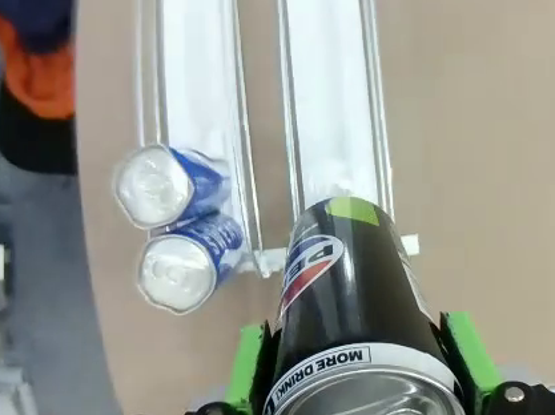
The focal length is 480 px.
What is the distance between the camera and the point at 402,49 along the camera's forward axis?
0.411m

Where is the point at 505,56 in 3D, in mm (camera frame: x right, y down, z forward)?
(210, -142, 401)

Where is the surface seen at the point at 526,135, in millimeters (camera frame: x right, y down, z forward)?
(231, -67, 406)

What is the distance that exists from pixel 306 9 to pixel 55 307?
4.432 feet

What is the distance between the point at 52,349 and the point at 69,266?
295 mm

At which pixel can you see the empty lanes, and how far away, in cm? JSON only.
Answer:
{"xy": [322, 65], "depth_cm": 41.3}

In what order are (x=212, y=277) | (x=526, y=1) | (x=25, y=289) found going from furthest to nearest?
1. (x=25, y=289)
2. (x=526, y=1)
3. (x=212, y=277)

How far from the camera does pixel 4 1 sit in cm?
78.3

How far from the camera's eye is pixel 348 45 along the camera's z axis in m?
0.410

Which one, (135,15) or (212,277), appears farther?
(135,15)

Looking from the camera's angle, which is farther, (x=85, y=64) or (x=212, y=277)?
(x=85, y=64)

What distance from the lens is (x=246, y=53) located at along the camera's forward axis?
1.379 ft

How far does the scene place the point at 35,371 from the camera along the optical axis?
1.445 metres

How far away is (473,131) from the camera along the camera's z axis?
0.411m

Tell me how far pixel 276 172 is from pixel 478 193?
18.6 centimetres

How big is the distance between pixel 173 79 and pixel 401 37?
211mm

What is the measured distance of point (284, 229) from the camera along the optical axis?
0.430m

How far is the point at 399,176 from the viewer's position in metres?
0.421
